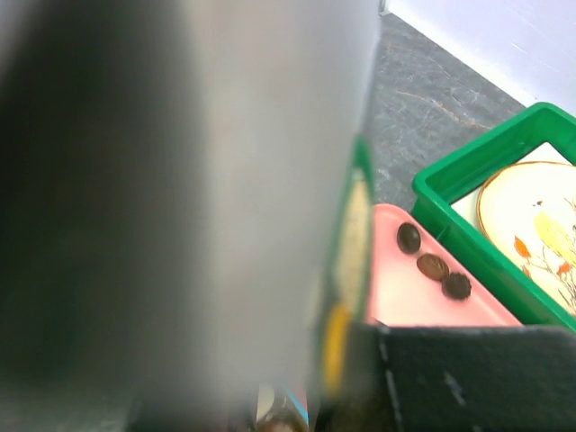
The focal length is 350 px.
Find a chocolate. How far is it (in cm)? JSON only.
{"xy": [409, 240], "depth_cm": 38.5}
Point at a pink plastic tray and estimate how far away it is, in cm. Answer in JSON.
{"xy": [405, 297], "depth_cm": 36.7}
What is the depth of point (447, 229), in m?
0.370
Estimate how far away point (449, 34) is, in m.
0.627
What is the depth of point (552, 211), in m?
0.403
